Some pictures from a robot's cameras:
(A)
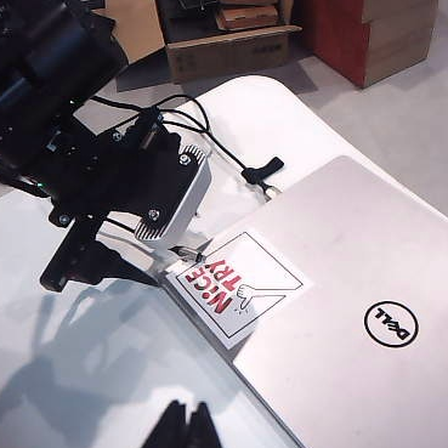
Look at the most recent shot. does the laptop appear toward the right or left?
right

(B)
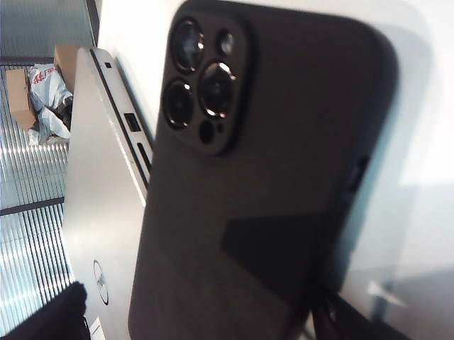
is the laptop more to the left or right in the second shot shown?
left

